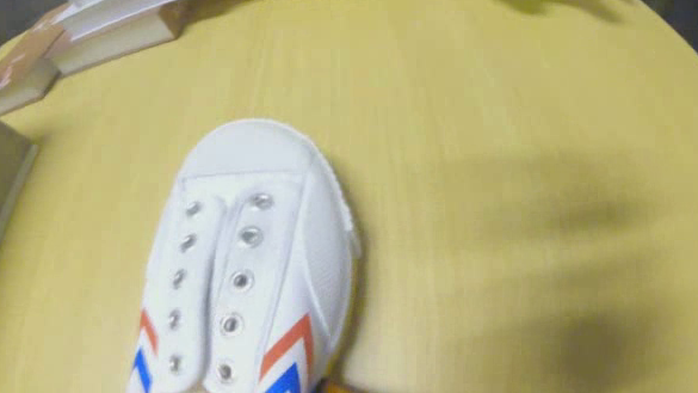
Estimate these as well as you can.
I'm trying to figure out how much farther back the spot at pixel x=359, y=182 is than the white canvas shoe at x=244, y=278. Any idea, in millimeters? Answer: 84
I'm trying to figure out how much farther back the spot at pixel x=48, y=172 is than the spot at pixel x=382, y=196. Any idea, in millimeters? Answer: 58
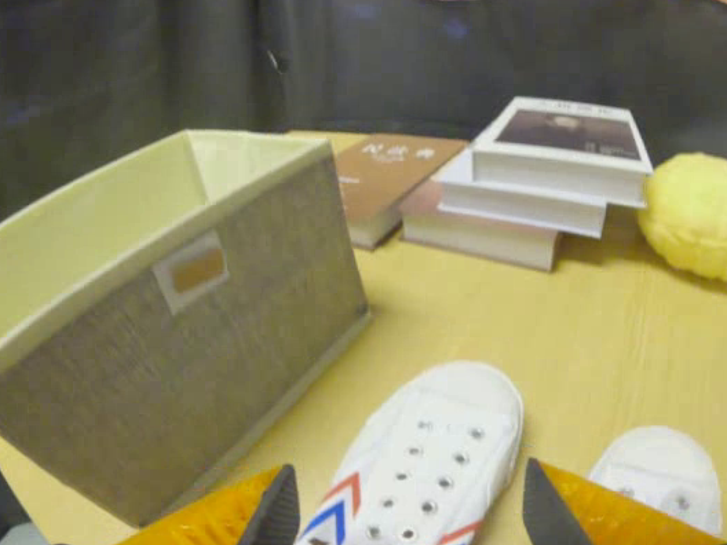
I'm trying to figure out how much farther back the brown book at x=390, y=179 is than the spot at pixel x=592, y=368. Any idea, in millimeters? Answer: 244
I'm trying to figure out how much farther back the spot at pixel x=496, y=13 is than the wooden desk at x=693, y=365. Any idea, in millimeters? Answer: 403
